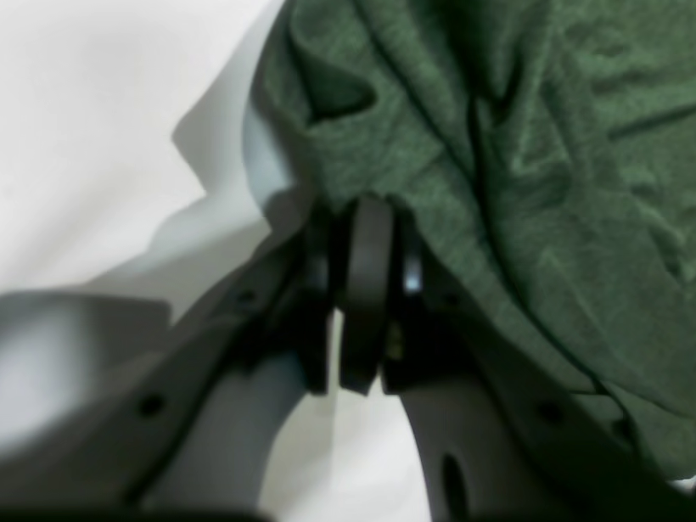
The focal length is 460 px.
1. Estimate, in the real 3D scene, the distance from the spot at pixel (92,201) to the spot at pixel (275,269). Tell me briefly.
About 0.037 m, straight-line.
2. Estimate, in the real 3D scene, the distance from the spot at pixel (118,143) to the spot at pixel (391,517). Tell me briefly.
About 0.153 m, straight-line.
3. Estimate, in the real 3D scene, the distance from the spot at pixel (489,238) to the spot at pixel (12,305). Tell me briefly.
About 0.133 m, straight-line.
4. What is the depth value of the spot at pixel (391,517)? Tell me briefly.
Estimated at 0.169 m.
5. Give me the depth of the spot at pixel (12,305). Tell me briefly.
0.086 m from the camera.
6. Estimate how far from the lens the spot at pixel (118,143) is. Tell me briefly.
Looks like 0.091 m.
